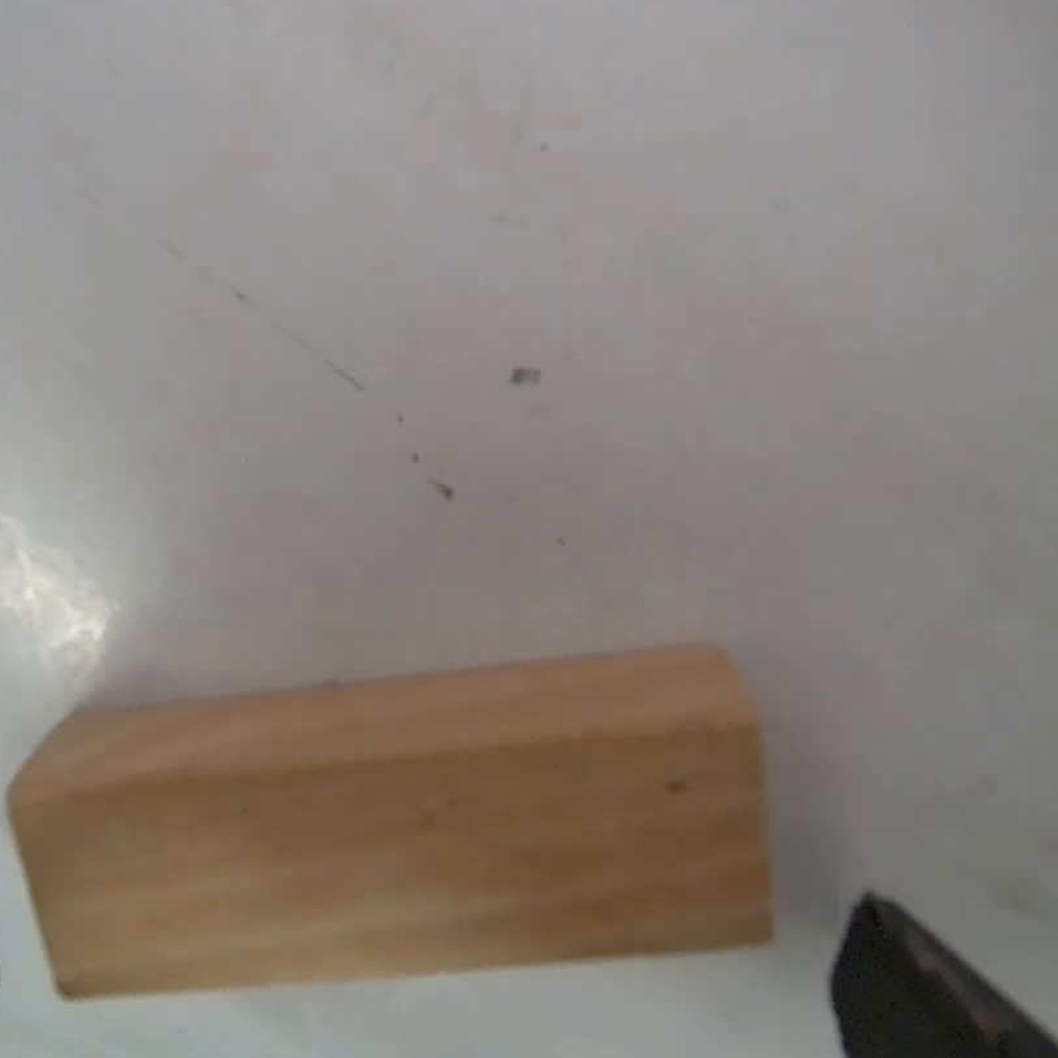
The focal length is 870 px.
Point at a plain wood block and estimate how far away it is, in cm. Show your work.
Pixel: (510, 814)
Endpoints: (21, 855), (762, 792)
Apparent size = sqrt((762 - 21)^2 + (855 - 792)^2) = 744 px
Actual size ≈ 7.3 cm
Distance = focal length * actual size / apparent size = 870 * 7.3 / 744 = 8.5 cm
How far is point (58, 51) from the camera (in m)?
0.085
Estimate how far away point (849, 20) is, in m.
0.079
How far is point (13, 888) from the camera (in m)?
0.108
